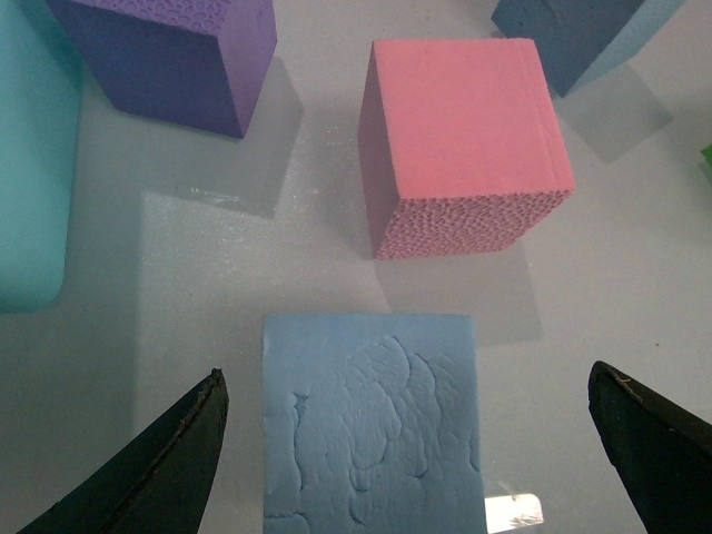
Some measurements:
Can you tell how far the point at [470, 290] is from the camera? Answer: approx. 19.5 cm
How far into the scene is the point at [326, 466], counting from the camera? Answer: approx. 10.8 cm
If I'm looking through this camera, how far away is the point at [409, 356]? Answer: approx. 11.9 cm
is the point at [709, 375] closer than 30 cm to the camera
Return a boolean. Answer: true
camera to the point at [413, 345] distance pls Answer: approx. 12.0 cm
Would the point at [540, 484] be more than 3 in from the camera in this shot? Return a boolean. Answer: true
